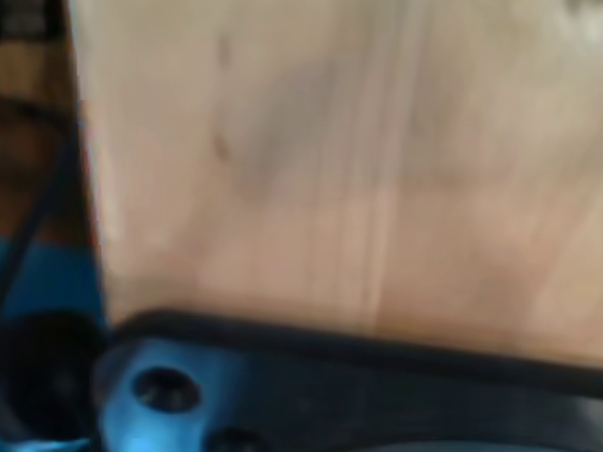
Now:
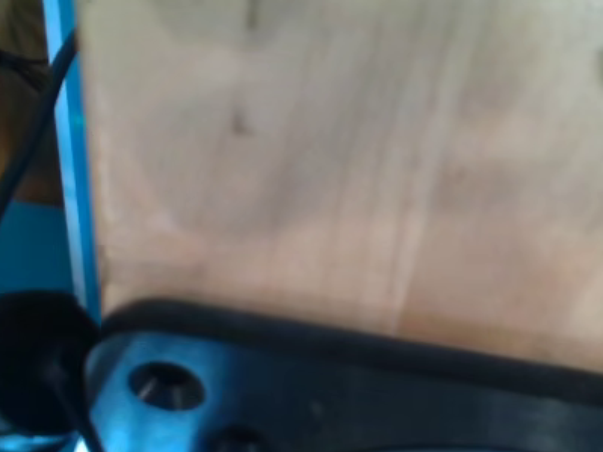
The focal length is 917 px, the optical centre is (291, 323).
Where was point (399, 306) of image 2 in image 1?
[375, 307]
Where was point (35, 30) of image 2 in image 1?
[64, 80]
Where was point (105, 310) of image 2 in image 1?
[110, 323]
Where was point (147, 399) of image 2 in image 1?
[149, 403]
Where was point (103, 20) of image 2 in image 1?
[94, 60]
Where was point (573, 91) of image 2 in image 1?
[509, 105]
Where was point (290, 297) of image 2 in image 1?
[276, 303]
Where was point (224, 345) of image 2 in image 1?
[217, 349]
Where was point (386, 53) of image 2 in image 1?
[341, 78]
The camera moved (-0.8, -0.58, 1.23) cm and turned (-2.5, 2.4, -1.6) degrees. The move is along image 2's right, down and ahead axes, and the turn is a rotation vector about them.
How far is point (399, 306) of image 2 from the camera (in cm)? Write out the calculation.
In image 1: (375, 307)
Lens distortion: small
With the camera's turn undone = (375, 307) rotated by (2.5, -2.4, 1.6) degrees = (337, 269)
Shift in x = 337 - 399 = -62 px
Pixels from centre = 337 - 291 = 46 px
Depth = (focal length · move right - pixels from centre · move ahead) / shift = (917 · (-0.8) - 46 · 1.23) / (-62) = (-733.6 - 56.58) / (-62) = -790.18 / (-62) = 12.7 cm
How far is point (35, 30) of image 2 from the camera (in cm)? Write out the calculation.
In image 1: (64, 80)
Lens distortion: small
With the camera's turn undone = (64, 80) rotated by (2.5, -2.4, 1.6) degrees = (27, 27)
Shift in x = 27 - 35 = -8 px, too small to triangulate
Estimated depth ≈ 123.0 cm
